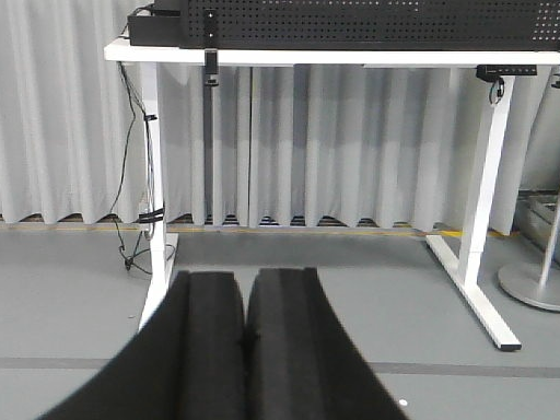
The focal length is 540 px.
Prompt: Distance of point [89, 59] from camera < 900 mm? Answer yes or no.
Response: No.

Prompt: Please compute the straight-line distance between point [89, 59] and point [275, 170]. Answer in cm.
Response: 82.2 cm.

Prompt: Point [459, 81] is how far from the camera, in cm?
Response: 204.6 cm.

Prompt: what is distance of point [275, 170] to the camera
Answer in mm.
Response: 2140 mm.

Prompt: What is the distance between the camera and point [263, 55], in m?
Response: 1.260 m.

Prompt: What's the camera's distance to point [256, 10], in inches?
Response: 48.5 in.

